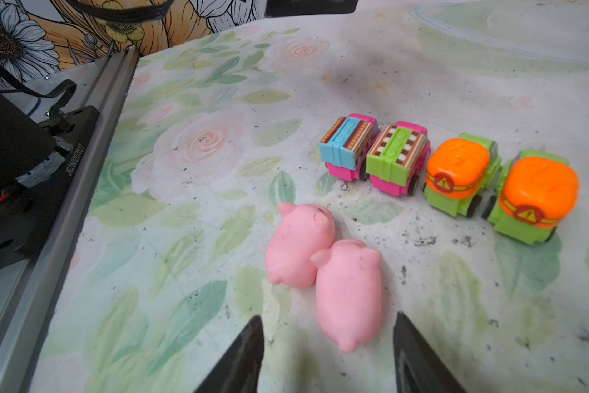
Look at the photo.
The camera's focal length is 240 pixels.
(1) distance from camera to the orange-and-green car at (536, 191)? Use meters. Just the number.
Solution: 0.105
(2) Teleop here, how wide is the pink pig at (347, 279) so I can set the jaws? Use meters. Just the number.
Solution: 0.029
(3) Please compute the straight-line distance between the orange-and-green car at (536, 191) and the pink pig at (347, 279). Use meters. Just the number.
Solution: 0.090
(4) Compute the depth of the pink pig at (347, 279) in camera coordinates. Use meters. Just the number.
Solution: 0.105
